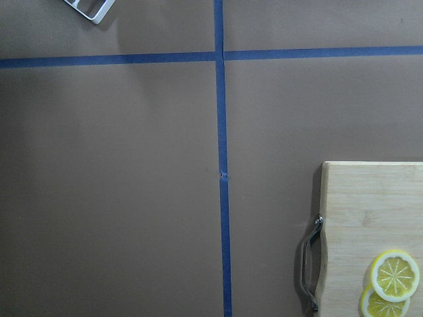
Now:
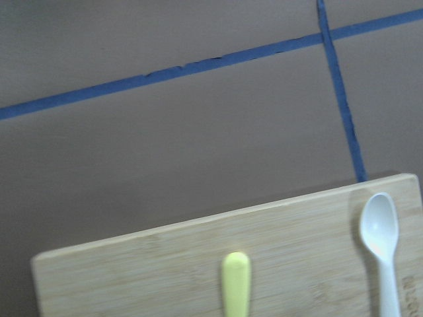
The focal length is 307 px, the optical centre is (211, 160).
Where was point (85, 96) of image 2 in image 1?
[382, 52]
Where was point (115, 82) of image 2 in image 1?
[405, 46]
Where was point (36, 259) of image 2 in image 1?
[331, 164]
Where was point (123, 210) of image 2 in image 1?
[387, 143]
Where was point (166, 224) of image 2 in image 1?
[414, 161]
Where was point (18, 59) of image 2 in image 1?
[341, 14]
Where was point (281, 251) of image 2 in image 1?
out of view
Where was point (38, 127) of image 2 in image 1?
[343, 69]
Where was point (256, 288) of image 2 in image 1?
out of view
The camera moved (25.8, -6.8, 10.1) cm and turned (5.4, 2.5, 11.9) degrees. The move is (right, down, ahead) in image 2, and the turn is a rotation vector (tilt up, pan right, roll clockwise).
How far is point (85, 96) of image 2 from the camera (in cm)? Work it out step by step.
Same point in image 1: (382, 52)
Lens distortion: small
Corrected for the turn = (382, 52) rotated by (-5.4, -2.5, -11.9) degrees = (338, 56)
Parallax in x = 338 − 85 = 253 px
Pixels from centre = 338 − 211 = 127 px
Depth = (focal length × move right − pixels from centre × move ahead) / parallax = (307 × 25.8 − 127 × 10.1) / 253 = (7920.6 − 1282.7) / 253 = 6637.9 / 253 = 26.2 cm
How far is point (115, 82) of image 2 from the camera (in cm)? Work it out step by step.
Same point in image 1: (405, 46)
Lens distortion: small
Corrected for the turn = (405, 46) rotated by (-5.4, -2.5, -11.9) degrees = (358, 46)
Parallax in x = 358 − 115 = 243 px
Pixels from centre = 358 − 211 = 147 px
Depth = (focal length × move right − pixels from centre × move ahead) / parallax = (307 × 25.8 − 147 × 10.1) / 243 = (7920.6 − 1484.7) / 243 = 6435.9 / 243 = 26.5 cm
